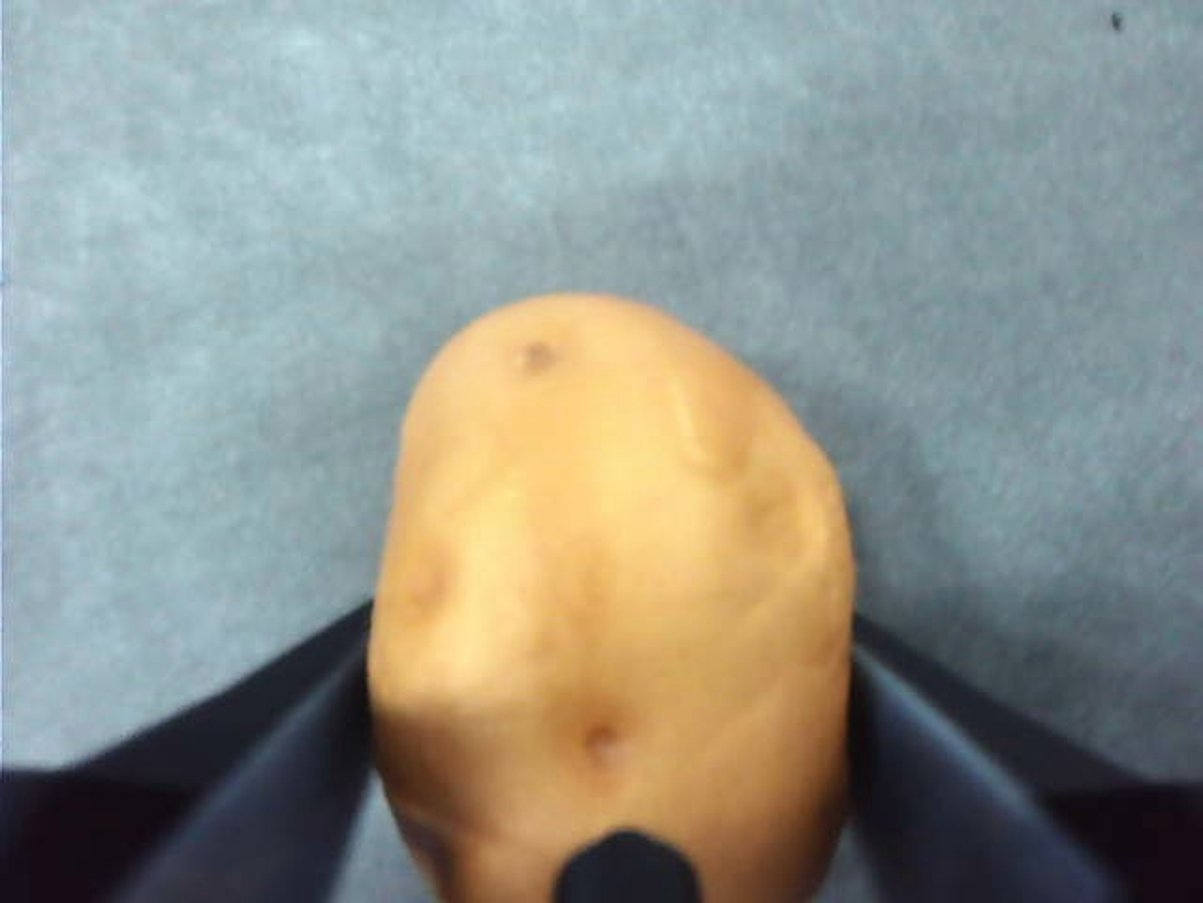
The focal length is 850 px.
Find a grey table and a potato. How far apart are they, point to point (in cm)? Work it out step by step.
Grey table: pixel (228, 283), depth ≈ 16.1 cm
Potato: pixel (606, 546), depth ≈ 8.4 cm
Difference in the image plane ≈ 8.3 cm
Depth difference = 16.1 - 8.4 = 7.7 cm
Total distance = √(difference in the image plane² + depth difference²) = √(8.3² + 7.7²) = 11.3 cm
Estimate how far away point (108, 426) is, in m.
0.155
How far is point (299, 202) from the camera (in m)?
0.164
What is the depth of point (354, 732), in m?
0.105
